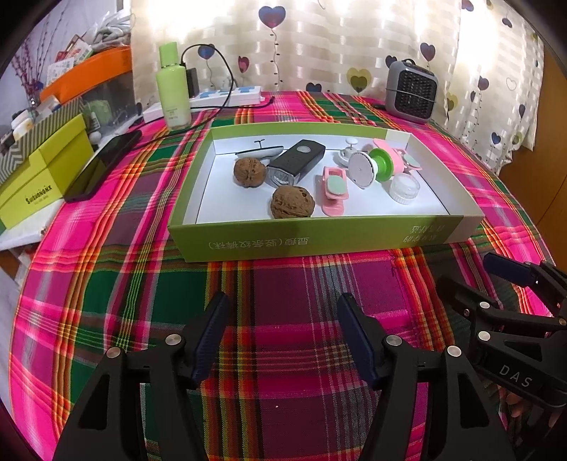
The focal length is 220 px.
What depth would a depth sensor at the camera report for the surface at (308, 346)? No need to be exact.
about 0.11 m
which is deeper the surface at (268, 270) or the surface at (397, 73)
the surface at (397, 73)
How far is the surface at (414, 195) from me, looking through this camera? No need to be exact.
about 0.17 m
